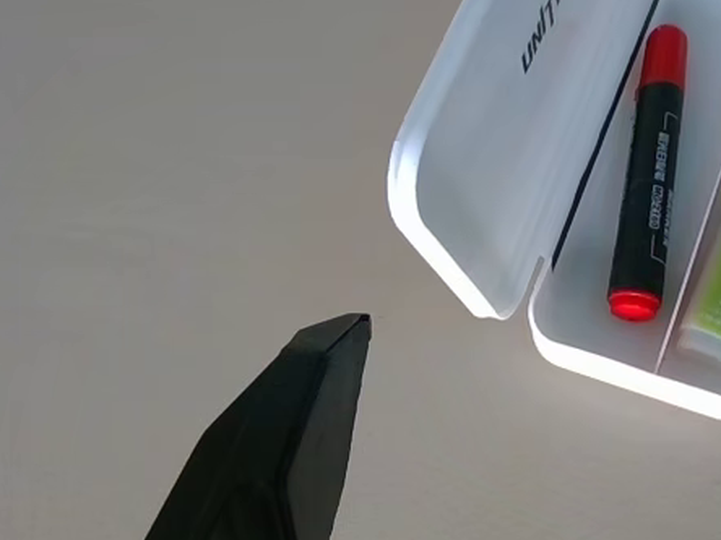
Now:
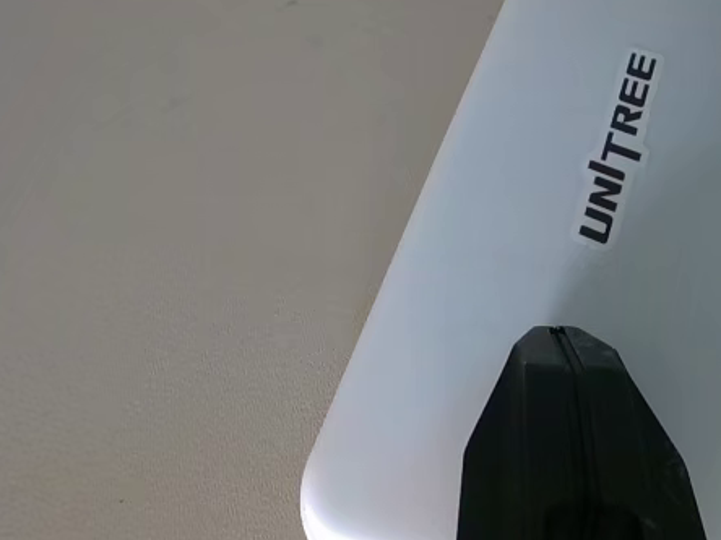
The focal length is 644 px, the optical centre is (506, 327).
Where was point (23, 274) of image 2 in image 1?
[299, 168]
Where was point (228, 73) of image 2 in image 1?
[429, 29]
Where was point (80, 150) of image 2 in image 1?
[325, 82]
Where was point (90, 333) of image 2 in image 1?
[354, 208]
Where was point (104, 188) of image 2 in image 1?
[348, 111]
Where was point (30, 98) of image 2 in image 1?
[279, 41]
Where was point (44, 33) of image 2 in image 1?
out of view
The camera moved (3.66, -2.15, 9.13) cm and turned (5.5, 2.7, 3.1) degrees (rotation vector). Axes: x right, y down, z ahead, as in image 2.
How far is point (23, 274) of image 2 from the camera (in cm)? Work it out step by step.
Match in image 1: (299, 168)
Lens distortion: small
With the camera's turn undone = (299, 168) rotated by (-5.5, -2.7, -3.1) degrees = (262, 242)
Shift in x = 262 - 23 = 239 px
Pixels from centre = 262 - 506 = -244 px
Depth = (focal length · move right - pixels from centre · move ahead) / shift = (644 · 3.66 - (-244) · 9.13) / 239 = (2357.04 - (-2227.72)) / 239 = 4584.76 / 239 = 19.2 cm
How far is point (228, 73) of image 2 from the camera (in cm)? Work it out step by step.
Match in image 1: (429, 29)
Lens distortion: small
With the camera's turn undone = (429, 29) rotated by (-5.5, -2.7, -3.1) degrees = (388, 104)
Shift in x = 388 - 228 = 160 px
Pixels from centre = 388 - 506 = -118 px
Depth = (focal length · move right - pixels from centre · move ahead) / shift = (644 · 3.66 - (-118) · 9.13) / 160 = (2357.04 - (-1077.34)) / 160 = 3434.38 / 160 = 21.5 cm
